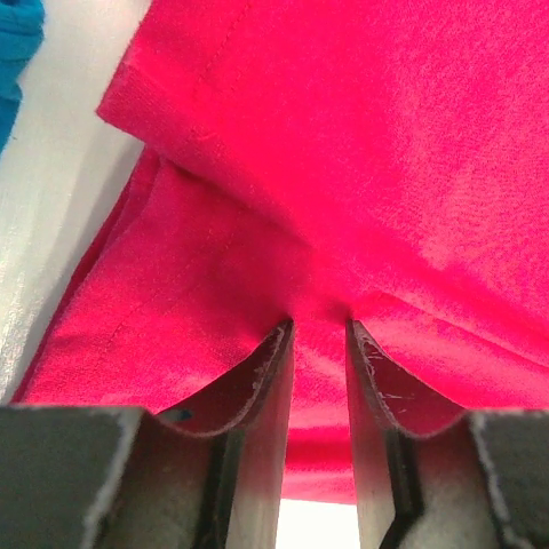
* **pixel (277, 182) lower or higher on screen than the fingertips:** Higher
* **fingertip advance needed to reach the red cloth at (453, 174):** 2.7 centimeters
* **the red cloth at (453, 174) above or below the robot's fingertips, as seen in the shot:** Above
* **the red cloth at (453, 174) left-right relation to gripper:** Right
